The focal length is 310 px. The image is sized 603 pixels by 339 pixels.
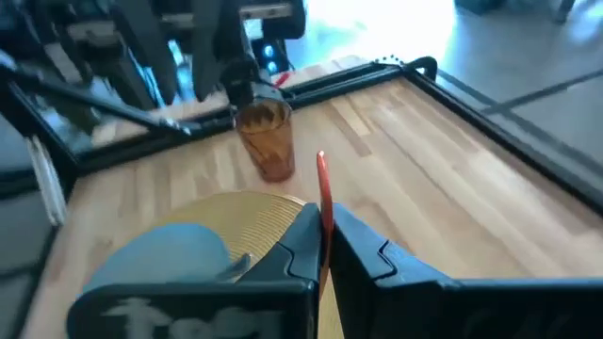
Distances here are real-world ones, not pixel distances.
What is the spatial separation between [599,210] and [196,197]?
560 mm

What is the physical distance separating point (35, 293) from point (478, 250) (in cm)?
58.9

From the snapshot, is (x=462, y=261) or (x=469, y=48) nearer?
(x=462, y=261)

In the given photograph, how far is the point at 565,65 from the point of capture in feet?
6.887

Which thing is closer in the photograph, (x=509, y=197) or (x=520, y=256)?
(x=520, y=256)

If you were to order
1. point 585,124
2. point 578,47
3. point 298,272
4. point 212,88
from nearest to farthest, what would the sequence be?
point 298,272, point 212,88, point 585,124, point 578,47

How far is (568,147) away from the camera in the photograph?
5.152ft

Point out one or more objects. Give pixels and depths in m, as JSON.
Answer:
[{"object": "amber cup", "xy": [266, 140], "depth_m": 0.445}]

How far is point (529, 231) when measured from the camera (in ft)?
1.239

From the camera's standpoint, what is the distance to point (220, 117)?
654 millimetres

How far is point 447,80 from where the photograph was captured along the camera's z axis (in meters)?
2.211

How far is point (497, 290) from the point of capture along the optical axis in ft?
0.116

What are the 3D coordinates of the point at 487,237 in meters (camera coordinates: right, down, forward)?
(0.234, 0.088, 0.380)

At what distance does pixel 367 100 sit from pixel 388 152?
0.169 m

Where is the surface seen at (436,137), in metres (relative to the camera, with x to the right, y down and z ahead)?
(0.236, -0.051, 0.528)

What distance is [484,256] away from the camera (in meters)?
0.362

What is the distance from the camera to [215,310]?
0.035 m

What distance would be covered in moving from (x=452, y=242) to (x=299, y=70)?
0.550 meters
